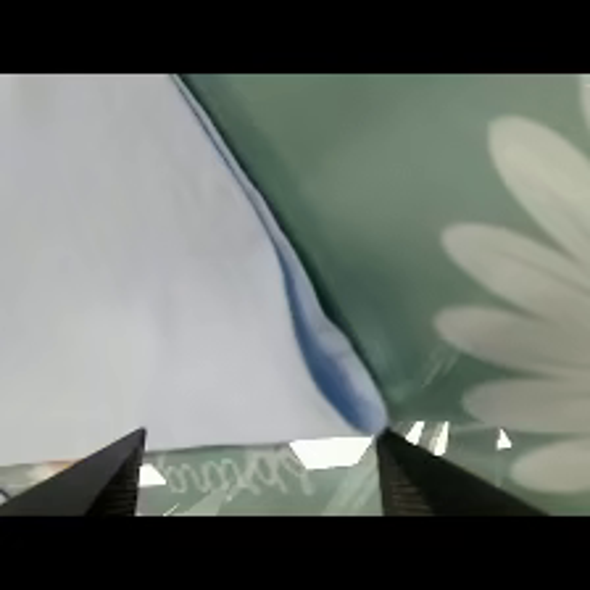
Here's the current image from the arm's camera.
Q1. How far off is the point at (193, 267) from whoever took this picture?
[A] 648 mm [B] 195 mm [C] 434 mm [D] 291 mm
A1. B

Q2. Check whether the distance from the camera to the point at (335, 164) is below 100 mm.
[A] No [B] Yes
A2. A

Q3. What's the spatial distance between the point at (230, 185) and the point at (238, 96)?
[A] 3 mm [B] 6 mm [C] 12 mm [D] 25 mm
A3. D

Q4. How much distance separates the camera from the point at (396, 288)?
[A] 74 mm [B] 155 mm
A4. B

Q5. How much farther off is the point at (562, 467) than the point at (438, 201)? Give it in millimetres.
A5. 23 mm

